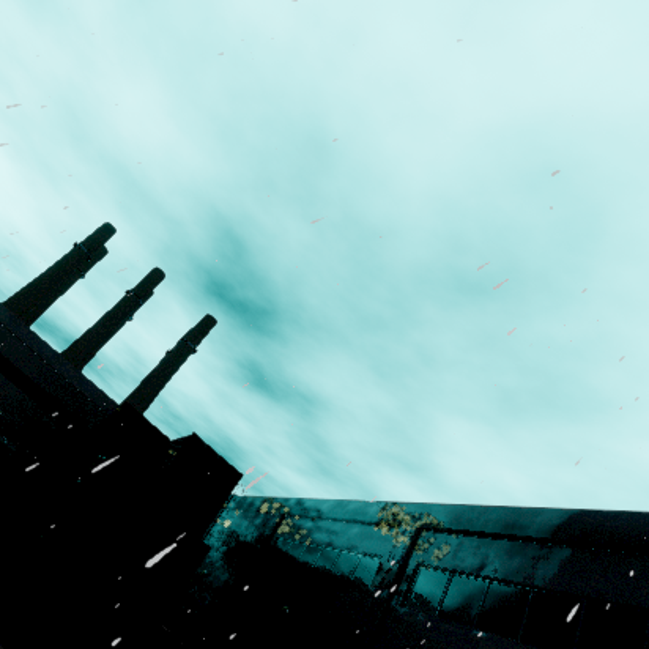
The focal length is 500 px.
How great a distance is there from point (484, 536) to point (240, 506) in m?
20.5

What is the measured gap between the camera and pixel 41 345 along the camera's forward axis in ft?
110

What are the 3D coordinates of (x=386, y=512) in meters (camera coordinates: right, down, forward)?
(2.36, 7.67, 21.49)

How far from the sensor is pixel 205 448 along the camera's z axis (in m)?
18.8

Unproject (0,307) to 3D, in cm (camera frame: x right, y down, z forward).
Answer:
(-2272, -111, 3271)

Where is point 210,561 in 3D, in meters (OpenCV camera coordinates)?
(-7.33, 14.74, 31.51)

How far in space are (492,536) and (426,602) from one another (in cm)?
305

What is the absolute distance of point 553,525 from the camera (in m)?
15.4

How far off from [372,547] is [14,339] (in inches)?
1082

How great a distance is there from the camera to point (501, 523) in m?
16.8

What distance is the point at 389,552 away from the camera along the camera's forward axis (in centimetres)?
1960

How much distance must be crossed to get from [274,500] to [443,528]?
14.3 meters

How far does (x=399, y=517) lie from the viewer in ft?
67.8

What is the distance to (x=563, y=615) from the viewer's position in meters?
13.8

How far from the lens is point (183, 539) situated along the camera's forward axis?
2023 centimetres

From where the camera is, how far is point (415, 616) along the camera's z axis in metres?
16.9
